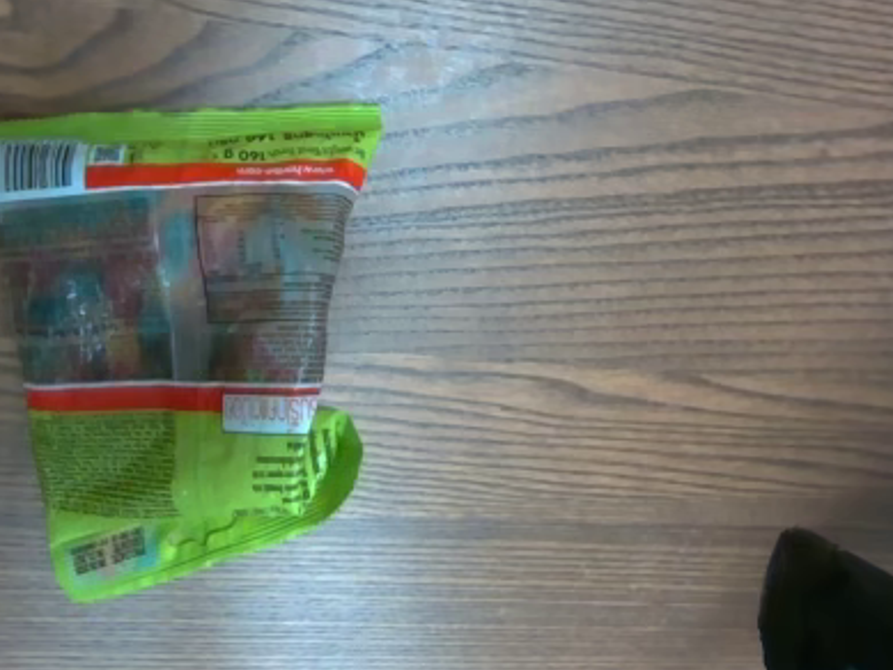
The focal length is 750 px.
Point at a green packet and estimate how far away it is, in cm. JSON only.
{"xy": [166, 214], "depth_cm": 24.2}
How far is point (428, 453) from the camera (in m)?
0.317
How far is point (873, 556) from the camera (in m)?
0.370
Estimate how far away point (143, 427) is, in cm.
25.6
